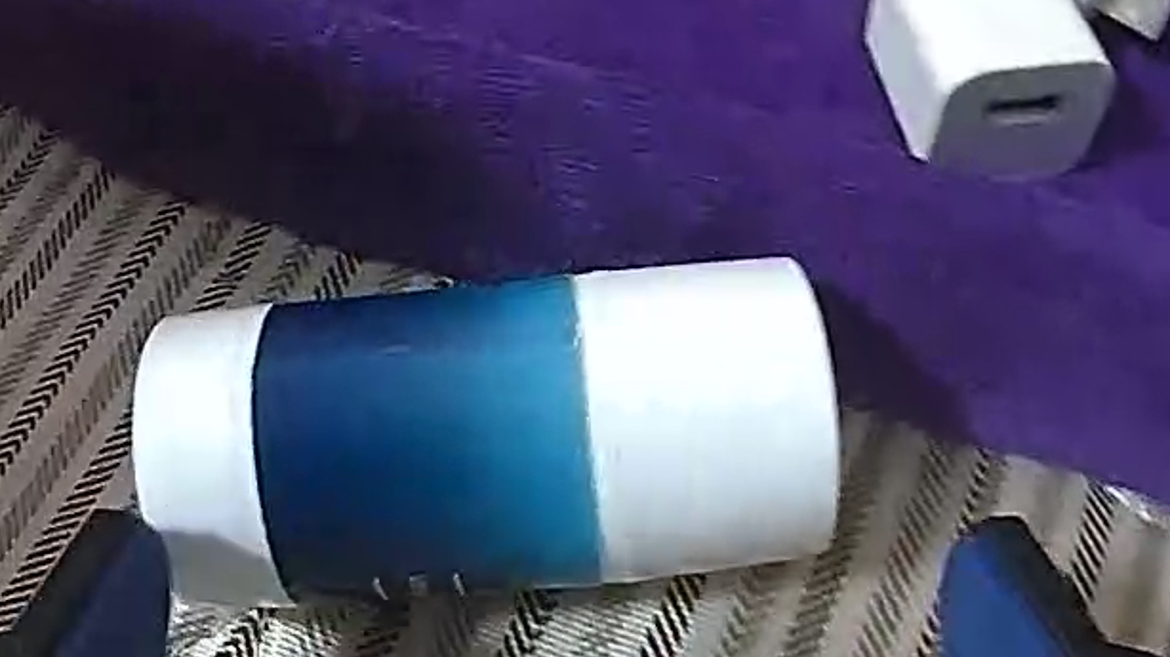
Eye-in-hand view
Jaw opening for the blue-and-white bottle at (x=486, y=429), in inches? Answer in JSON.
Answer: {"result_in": 1.3}
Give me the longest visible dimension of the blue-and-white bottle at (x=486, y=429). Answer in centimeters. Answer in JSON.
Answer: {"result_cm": 7.5}
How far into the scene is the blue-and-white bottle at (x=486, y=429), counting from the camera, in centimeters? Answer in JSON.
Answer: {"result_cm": 11.8}
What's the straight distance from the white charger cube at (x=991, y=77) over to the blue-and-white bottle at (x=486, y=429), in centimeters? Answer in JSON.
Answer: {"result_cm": 8.3}
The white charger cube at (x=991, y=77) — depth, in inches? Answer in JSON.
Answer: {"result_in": 5.9}
